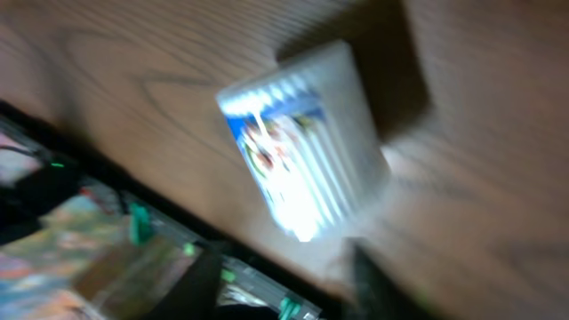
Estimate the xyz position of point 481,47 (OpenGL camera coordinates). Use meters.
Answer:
(0.098, 0.055, -0.140)

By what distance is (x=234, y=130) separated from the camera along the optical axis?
0.146 metres

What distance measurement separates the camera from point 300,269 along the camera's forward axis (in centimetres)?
32.8

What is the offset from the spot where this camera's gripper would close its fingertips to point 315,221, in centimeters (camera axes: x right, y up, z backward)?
(1.7, 0.3, -5.3)

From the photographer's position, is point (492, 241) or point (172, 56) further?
point (172, 56)

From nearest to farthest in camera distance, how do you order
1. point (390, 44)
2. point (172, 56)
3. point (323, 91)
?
point (323, 91) < point (390, 44) < point (172, 56)

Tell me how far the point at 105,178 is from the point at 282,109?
1.224 ft

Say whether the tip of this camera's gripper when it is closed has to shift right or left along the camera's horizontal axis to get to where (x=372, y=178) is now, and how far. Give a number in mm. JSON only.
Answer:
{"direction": "right", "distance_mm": 48}

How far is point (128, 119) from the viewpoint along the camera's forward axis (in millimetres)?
323

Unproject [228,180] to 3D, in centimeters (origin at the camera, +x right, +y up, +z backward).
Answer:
(-5.5, -2.3, -29.8)

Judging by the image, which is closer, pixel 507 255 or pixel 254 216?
pixel 507 255

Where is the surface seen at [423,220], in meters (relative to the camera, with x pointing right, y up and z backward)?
(0.105, -0.046, -0.212)

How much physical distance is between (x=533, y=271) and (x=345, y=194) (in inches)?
6.25

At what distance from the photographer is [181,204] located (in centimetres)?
37.6

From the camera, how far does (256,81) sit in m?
0.213

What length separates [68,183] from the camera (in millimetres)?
402

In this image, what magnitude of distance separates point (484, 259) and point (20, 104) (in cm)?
62.0

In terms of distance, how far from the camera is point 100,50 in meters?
0.277

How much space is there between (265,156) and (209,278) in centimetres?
7.9

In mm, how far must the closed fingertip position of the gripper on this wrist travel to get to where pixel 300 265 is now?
245

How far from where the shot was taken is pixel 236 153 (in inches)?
10.58

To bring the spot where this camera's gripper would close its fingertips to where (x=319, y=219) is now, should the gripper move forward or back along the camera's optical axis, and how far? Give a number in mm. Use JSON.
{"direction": "forward", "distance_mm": 52}

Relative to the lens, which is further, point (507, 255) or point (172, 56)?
point (172, 56)

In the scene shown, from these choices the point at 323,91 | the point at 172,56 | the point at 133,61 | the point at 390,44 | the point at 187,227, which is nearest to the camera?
the point at 323,91

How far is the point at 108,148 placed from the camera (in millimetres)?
386

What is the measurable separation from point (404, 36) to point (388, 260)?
18.6cm

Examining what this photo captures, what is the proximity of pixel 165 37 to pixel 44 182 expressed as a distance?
308 mm
